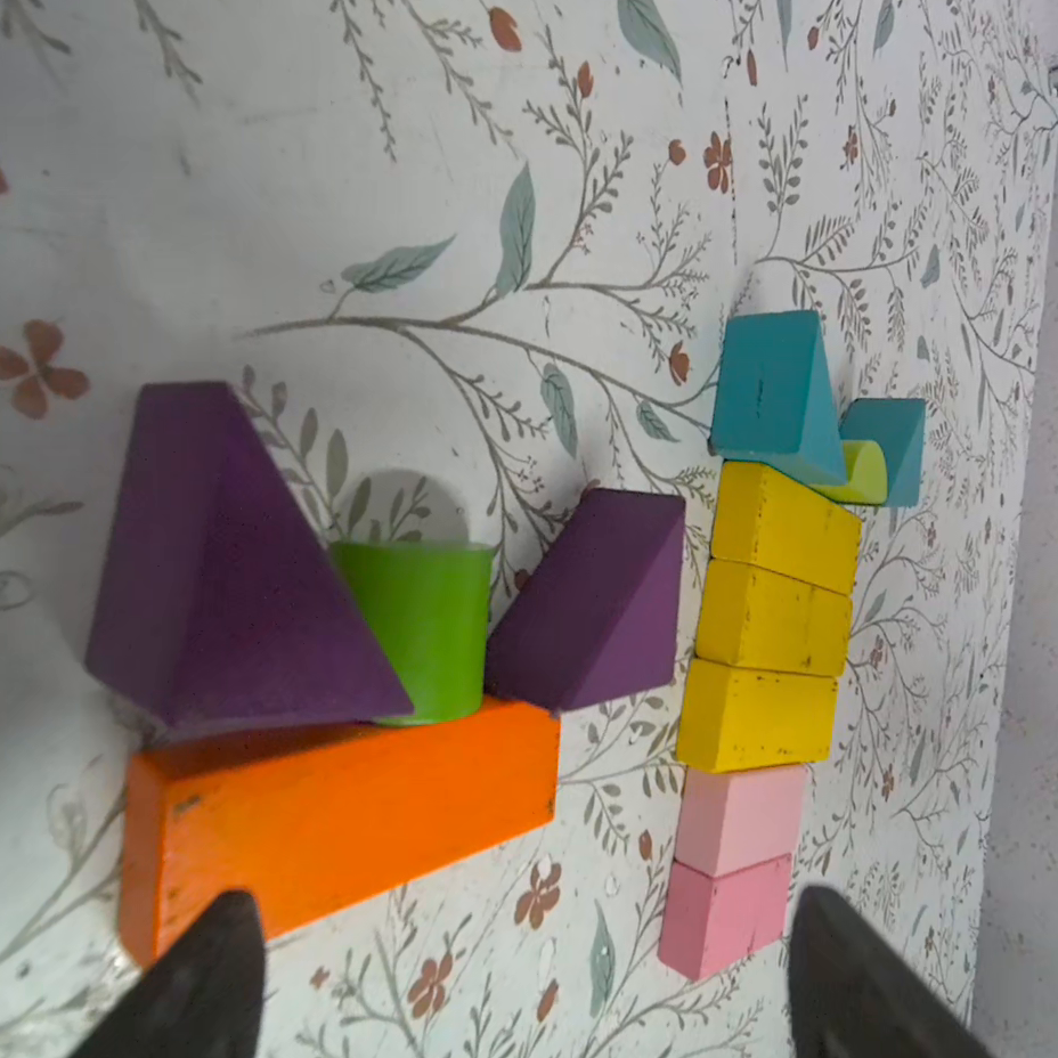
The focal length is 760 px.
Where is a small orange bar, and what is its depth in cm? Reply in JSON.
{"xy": [312, 814], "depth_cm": 11.9}
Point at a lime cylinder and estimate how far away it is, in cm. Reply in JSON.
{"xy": [449, 604], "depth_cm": 13.7}
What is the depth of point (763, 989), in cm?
27.8
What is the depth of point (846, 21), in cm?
27.1
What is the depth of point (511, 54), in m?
0.157
